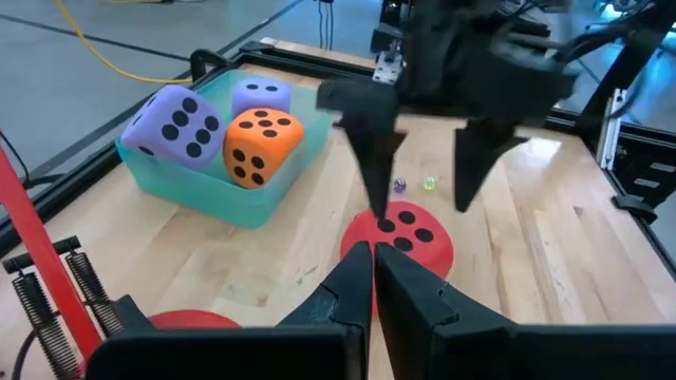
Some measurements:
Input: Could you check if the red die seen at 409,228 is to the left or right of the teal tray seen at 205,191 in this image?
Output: Right
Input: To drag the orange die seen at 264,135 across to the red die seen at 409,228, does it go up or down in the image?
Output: Down
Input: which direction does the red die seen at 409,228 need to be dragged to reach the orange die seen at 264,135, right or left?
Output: Left
